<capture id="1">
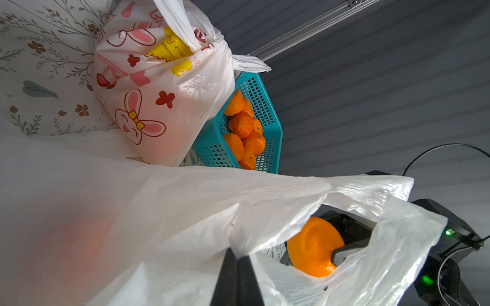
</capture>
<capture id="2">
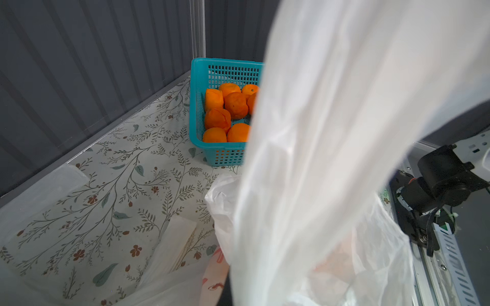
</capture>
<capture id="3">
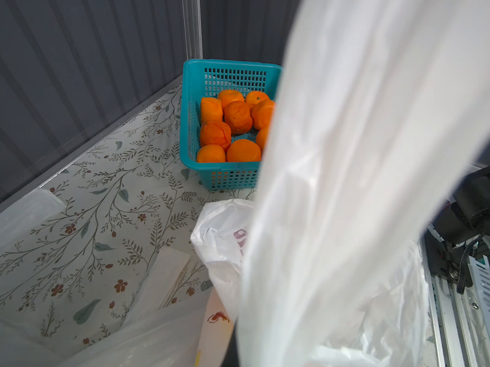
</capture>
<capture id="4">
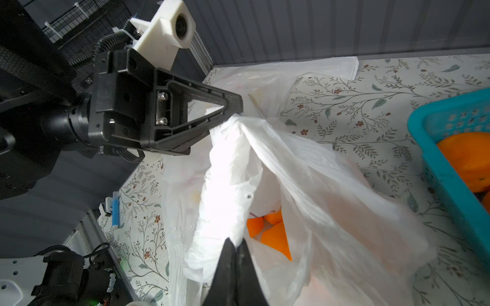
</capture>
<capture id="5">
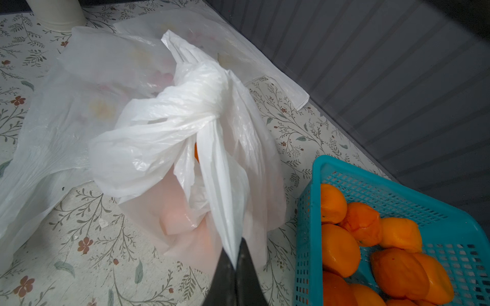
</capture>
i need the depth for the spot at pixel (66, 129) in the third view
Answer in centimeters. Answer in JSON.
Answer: {"estimate_cm": 44.3}
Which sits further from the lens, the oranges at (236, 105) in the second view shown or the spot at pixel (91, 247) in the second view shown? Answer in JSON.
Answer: {"estimate": "oranges at (236, 105) in the second view shown"}
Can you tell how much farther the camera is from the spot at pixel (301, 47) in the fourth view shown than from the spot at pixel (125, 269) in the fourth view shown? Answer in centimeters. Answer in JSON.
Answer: {"estimate_cm": 13.2}
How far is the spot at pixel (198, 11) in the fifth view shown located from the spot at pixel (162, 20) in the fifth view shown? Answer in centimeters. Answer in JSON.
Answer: {"estimate_cm": 14.3}
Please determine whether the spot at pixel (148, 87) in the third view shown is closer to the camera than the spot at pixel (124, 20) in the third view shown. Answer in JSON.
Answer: {"estimate": false}
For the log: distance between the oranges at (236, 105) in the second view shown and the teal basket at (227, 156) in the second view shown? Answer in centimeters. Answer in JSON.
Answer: {"estimate_cm": 17.0}
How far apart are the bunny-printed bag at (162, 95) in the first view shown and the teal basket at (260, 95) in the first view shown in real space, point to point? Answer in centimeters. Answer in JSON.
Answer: {"estimate_cm": 43.4}
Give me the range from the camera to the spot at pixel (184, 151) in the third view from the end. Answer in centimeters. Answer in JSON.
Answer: {"estimate_cm": 33.9}
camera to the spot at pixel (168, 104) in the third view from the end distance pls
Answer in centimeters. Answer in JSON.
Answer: {"estimate_cm": 57.9}
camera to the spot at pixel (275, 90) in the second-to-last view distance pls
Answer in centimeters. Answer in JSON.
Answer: {"estimate_cm": 50.6}
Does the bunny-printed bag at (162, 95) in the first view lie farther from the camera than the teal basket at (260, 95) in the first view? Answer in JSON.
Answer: {"estimate": false}
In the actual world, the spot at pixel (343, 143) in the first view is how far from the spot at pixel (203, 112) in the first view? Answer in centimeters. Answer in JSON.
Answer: {"estimate_cm": 55.9}
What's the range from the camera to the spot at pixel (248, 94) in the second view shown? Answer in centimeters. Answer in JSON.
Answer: {"estimate_cm": 53.3}
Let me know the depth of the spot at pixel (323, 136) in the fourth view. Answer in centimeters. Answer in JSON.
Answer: {"estimate_cm": 37.4}
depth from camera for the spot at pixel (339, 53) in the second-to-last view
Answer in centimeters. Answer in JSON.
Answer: {"estimate_cm": 49.1}
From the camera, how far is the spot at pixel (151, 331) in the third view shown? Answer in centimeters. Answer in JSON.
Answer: {"estimate_cm": 27.0}
